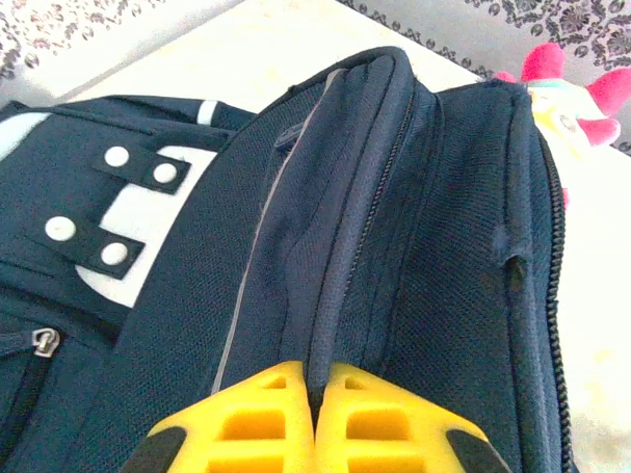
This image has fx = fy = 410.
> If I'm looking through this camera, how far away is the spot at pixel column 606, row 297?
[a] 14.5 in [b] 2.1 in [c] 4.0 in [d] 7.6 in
[a] 14.5 in
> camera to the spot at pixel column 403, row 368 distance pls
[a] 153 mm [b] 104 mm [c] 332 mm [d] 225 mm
[b] 104 mm
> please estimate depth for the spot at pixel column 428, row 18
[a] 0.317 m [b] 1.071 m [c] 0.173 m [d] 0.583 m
[d] 0.583 m
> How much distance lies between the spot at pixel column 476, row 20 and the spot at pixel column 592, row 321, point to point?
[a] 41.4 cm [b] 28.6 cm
[a] 41.4 cm
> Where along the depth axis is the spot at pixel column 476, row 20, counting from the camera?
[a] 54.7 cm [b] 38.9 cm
[a] 54.7 cm
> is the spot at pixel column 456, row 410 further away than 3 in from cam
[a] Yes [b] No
[a] Yes
